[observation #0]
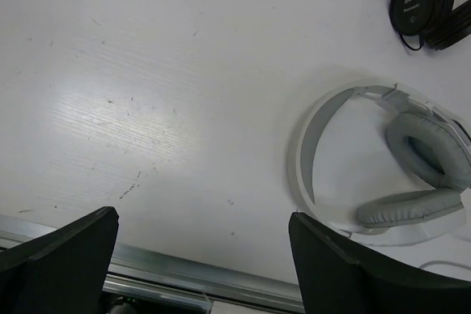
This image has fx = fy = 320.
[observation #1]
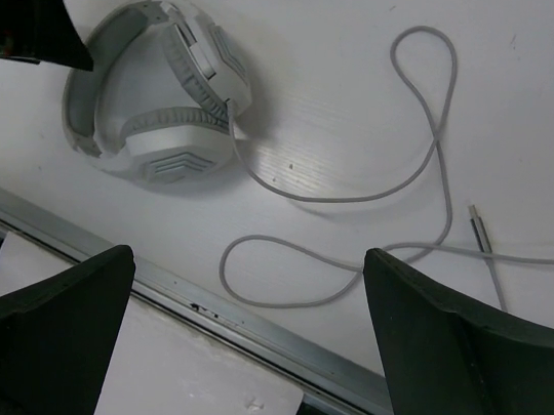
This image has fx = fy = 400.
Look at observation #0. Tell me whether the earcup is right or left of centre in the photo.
right
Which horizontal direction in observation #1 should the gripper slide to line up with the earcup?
left
